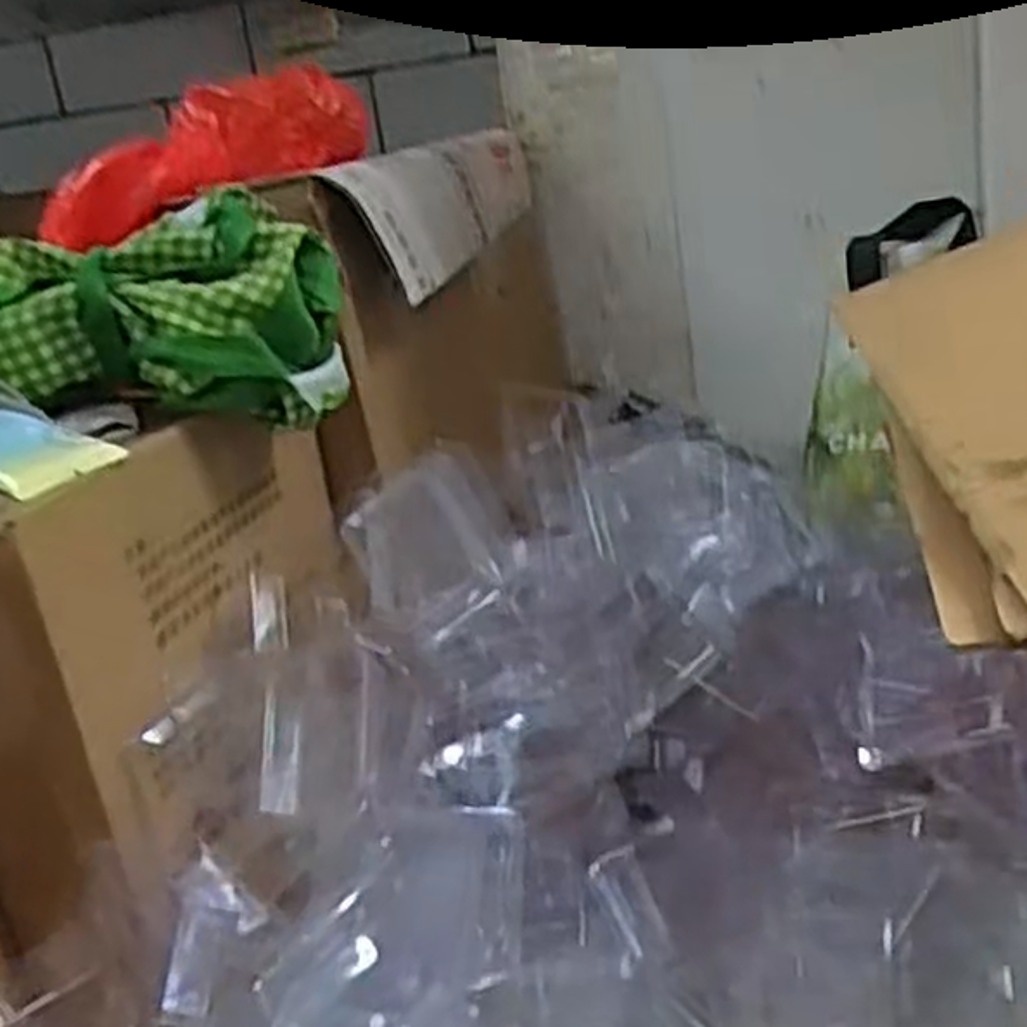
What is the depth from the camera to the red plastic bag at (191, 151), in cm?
76.7
